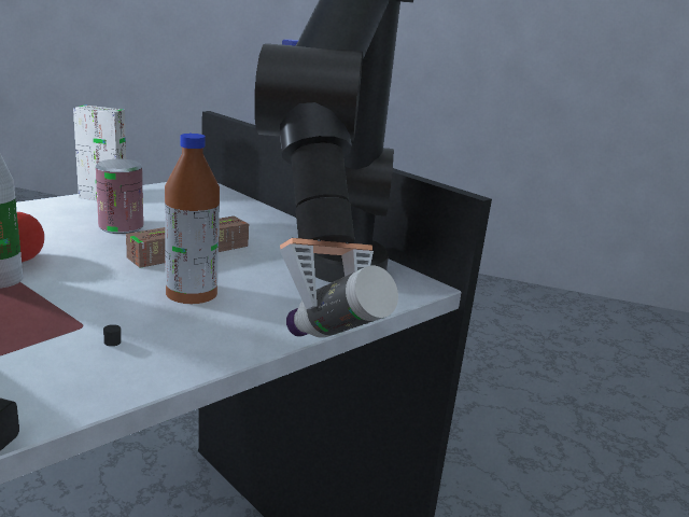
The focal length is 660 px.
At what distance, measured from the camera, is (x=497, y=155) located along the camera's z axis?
9.448 ft

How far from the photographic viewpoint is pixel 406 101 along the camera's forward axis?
2908 millimetres

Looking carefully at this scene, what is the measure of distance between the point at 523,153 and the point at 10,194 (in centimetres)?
237.5

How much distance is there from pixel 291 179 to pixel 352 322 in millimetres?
647

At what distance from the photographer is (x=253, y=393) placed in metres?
1.459

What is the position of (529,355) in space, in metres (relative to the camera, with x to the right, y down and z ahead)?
(0.652, 0.345, 2.389)

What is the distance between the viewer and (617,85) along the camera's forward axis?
2668 millimetres

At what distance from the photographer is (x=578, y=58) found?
2672 millimetres

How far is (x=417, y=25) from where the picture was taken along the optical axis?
2.791 m

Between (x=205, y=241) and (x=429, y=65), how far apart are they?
221.7cm

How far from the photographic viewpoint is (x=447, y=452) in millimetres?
1826

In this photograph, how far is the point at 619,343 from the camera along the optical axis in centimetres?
255.3

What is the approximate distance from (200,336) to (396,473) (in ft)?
1.777

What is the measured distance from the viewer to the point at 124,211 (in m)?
1.054

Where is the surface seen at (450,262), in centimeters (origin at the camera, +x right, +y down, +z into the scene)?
(15.5, 0.6, 98.5)

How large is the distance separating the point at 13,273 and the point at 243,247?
1.149 feet

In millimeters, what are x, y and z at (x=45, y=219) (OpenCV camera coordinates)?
(-512, -67, 1102)

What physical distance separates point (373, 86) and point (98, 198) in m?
0.494
